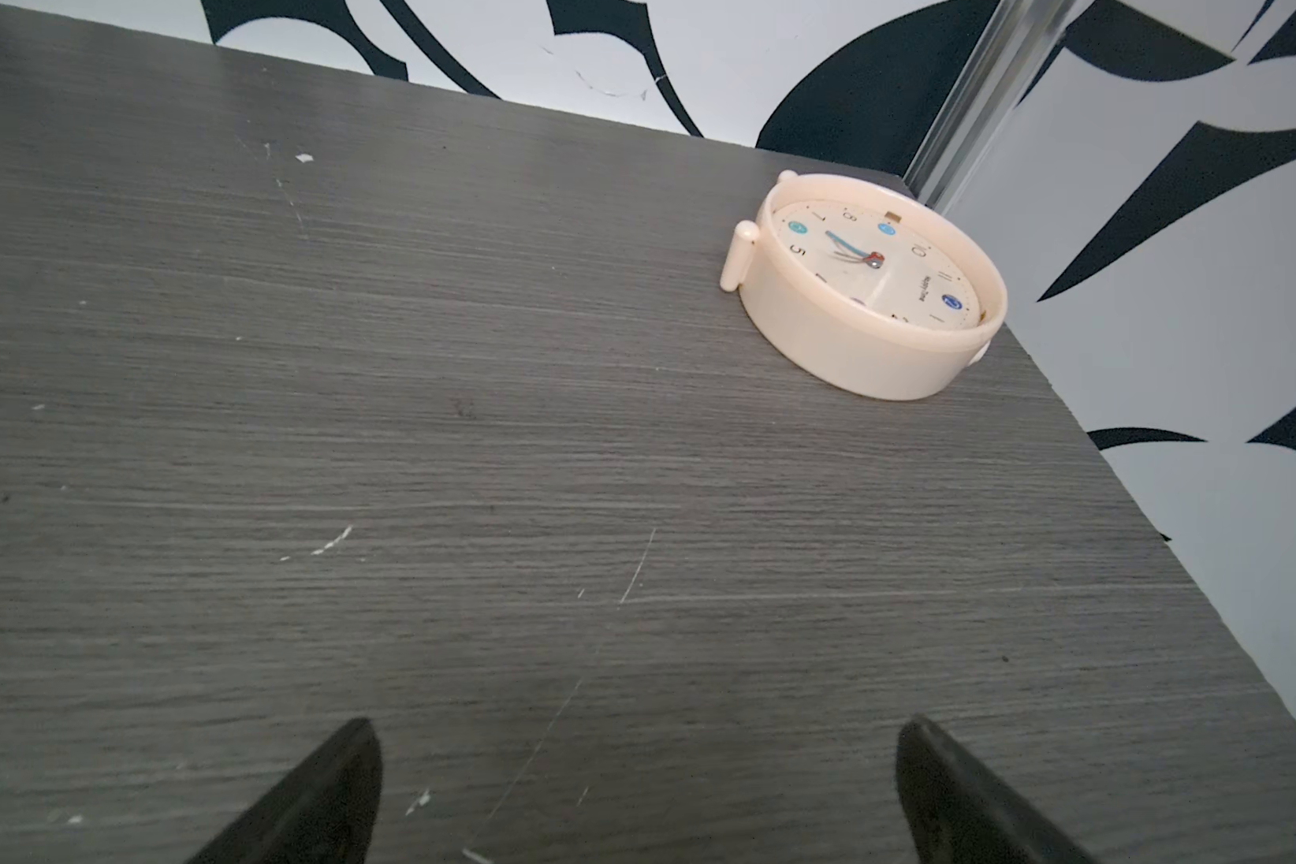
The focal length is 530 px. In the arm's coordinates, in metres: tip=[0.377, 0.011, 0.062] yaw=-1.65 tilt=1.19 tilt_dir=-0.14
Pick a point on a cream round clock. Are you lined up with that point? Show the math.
Cream round clock: at (869, 291)
Going straight down, the gripper lands at: (615, 795)
Error right in the image ≈ 0.102 m
Error up in the image ≈ 0.174 m
Image right, in the arm's axes = (cos(yaw), sin(yaw)) = (cos(-1.65), sin(-1.65)) = (-0.079, -0.997)
Image up, in the arm's axes = (-sin(yaw), cos(yaw)) = (0.997, -0.079)
Move = error right × image right + error up × image up = 0.102 × (-0.079, -0.997) + 0.174 × (0.997, -0.079) = (0.165, -0.115) m
Goal = tip + move = (0.377, 0.011) + (0.165, -0.115) = (0.542, -0.104) m
Distance to move = √(0.165² + (-0.115)²) = 0.201 m
Lined up (within 0.02 m)? 0.201 ≥ 0.02, so no
